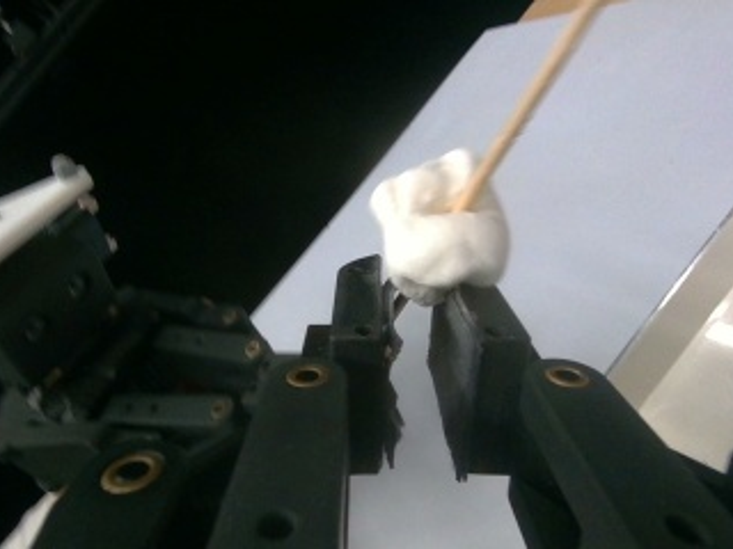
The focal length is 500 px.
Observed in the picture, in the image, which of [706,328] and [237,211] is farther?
[237,211]

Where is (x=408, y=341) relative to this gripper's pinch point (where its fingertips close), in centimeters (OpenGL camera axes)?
(1.8, -3.4, -19.0)

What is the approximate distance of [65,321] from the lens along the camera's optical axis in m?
0.19

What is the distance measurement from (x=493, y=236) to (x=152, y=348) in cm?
15.9

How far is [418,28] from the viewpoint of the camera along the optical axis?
1079mm

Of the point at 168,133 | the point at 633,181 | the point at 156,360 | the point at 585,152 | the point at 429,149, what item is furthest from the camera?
the point at 168,133

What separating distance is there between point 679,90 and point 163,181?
904 mm

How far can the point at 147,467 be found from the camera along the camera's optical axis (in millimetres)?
56

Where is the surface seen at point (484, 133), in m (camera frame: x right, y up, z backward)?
(0.090, 0.108, -0.383)

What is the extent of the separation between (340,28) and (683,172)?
92.7 centimetres

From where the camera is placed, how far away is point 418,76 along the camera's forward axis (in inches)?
43.48

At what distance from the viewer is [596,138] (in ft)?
0.96

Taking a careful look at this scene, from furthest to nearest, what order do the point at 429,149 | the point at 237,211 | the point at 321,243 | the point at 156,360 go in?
the point at 237,211, the point at 321,243, the point at 429,149, the point at 156,360

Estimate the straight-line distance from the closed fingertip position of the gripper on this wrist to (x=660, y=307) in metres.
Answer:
0.13

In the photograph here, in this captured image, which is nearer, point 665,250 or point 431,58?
point 665,250

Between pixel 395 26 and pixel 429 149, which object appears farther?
pixel 395 26

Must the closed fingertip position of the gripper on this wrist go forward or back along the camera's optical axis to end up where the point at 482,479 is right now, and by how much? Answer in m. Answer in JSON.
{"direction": "forward", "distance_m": 0.104}

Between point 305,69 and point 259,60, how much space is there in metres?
0.09

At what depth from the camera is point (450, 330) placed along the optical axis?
0.09 metres

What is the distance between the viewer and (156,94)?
0.92 meters

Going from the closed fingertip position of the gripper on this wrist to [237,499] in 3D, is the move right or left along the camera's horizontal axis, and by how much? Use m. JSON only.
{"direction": "left", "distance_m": 0.020}

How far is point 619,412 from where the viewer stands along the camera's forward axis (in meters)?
0.06

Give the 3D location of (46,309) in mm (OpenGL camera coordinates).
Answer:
(-117, -13, -179)

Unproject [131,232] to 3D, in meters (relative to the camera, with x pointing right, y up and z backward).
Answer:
(-0.464, 0.084, -0.975)

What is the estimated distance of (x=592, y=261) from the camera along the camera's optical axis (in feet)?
0.80

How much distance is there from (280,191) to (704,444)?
3.197ft

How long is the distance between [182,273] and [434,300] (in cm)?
102.6
